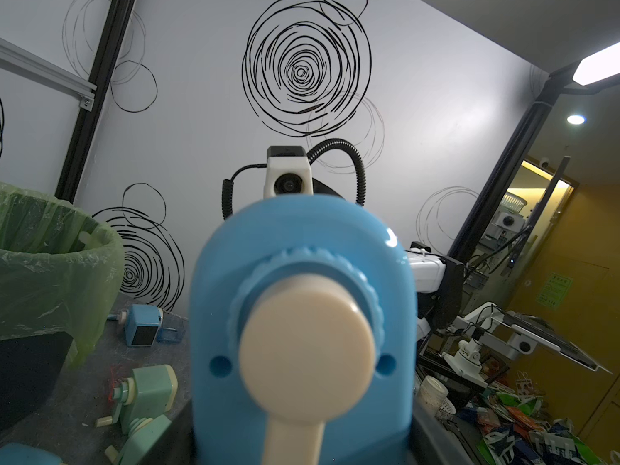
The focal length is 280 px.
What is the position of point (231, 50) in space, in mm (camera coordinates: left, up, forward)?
(198, 423, 696)

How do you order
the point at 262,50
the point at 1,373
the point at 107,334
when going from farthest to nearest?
the point at 262,50 > the point at 107,334 > the point at 1,373

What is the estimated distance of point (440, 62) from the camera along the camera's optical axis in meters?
0.715

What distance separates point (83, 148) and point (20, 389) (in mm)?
575

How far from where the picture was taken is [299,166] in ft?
0.644

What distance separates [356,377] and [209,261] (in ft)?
0.135

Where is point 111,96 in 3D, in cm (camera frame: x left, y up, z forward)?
(51.0, 32.6, 70.3)

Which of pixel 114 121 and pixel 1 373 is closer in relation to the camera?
pixel 1 373

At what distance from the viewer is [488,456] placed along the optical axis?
0.210 ft

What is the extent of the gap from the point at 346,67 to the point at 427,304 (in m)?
0.563

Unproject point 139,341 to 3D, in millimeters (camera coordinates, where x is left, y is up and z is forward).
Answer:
(359, -215, 567)

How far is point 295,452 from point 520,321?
2.456ft

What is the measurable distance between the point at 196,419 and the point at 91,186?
2.890 ft

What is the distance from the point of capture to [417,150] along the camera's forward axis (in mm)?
742

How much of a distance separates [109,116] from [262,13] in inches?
18.07

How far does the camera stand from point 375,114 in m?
0.727

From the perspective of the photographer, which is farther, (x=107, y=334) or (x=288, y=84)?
(x=288, y=84)

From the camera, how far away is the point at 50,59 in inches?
22.27

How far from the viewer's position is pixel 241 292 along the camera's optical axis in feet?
0.212

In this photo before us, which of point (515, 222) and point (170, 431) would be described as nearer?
point (170, 431)

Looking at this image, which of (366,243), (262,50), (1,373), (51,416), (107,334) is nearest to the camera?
(366,243)

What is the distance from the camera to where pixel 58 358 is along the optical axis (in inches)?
14.44

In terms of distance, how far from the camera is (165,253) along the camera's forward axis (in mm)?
759
